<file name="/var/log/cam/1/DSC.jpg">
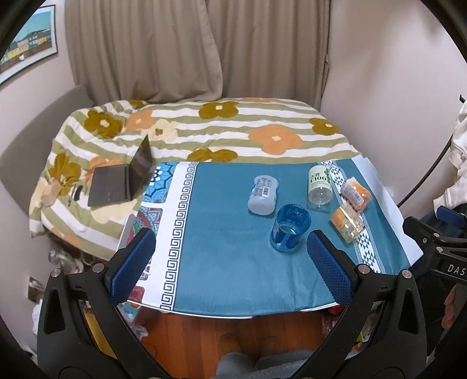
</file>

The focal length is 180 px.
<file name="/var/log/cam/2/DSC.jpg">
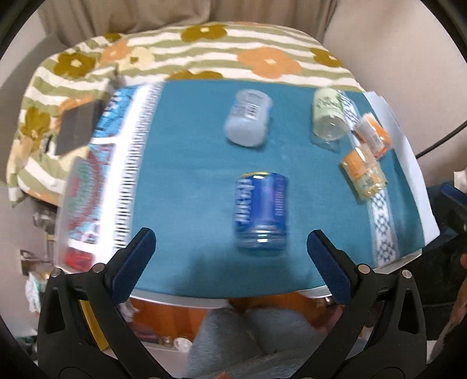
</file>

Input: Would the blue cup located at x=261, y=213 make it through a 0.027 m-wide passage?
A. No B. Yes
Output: A. No
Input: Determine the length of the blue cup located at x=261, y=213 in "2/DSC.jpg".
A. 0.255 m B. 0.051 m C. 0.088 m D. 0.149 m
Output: C. 0.088 m
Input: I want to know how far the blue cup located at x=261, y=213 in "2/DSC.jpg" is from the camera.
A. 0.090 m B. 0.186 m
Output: B. 0.186 m
